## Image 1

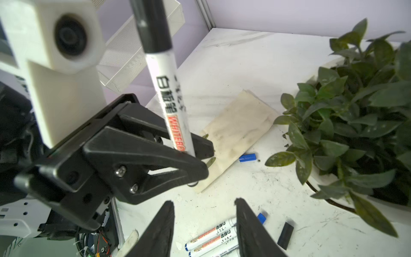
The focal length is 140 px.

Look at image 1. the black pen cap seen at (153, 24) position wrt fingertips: left by 2 cm, up by 10 cm and forward by 1 cm
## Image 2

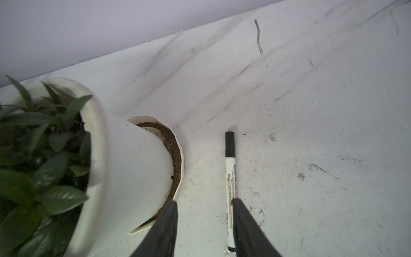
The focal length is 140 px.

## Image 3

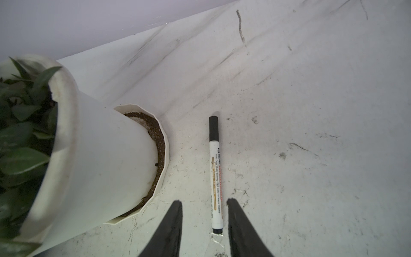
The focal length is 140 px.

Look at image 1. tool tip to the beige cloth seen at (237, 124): 28 cm
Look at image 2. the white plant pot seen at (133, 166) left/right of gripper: left
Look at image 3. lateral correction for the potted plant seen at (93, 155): left
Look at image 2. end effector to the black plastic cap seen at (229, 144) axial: 11 cm
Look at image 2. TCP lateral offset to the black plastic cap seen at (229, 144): right by 4 cm
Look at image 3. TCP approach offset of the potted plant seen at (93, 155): 3 cm
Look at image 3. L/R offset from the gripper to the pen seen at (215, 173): right by 2 cm
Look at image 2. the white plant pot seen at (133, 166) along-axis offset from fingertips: 4 cm
